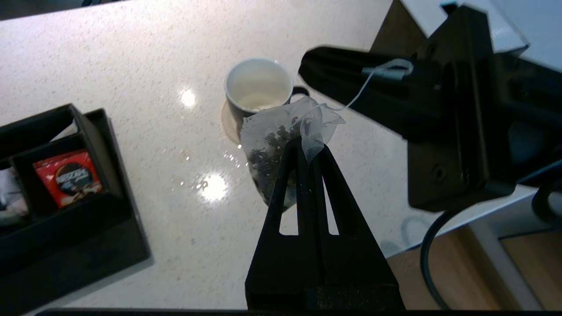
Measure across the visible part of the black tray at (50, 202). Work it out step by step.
Actual span ≈ 21.4 cm
Opposite edges: (25, 119), (77, 289)
Span in pixels = √((77 − 25)² + (289 − 119)²) = 178 px
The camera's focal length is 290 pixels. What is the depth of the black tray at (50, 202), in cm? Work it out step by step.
Depth = focal length × actual span / span in pixels = 290 × 21.4 / 178 = 34.9 cm
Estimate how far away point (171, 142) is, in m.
0.445
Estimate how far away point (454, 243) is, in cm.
127.3
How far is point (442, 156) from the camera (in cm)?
14.3
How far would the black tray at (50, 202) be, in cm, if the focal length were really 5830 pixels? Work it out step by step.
Depth = focal length × actual span / span in pixels = 5830 × 21.4 / 178 = 700.9 cm
